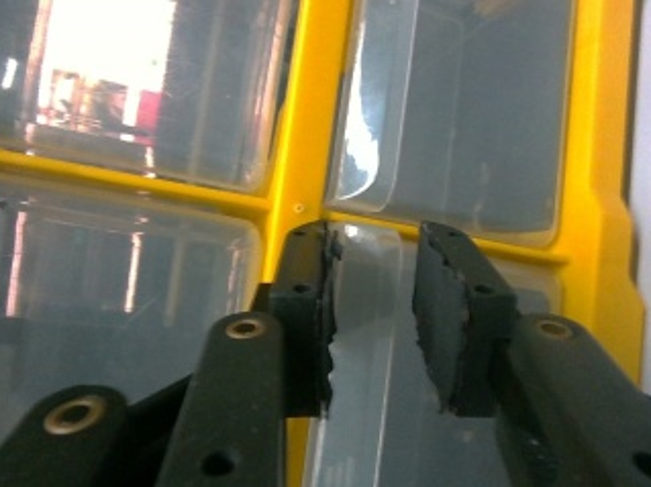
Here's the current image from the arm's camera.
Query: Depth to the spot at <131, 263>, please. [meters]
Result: 0.086 m or so.
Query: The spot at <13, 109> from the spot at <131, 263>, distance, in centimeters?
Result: About 3.4 cm, straight-line.
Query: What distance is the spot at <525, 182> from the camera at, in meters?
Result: 0.138 m.
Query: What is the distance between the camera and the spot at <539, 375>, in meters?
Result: 0.059 m.
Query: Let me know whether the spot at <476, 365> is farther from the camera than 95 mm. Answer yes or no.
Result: no
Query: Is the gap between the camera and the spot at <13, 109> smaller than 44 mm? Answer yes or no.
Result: no
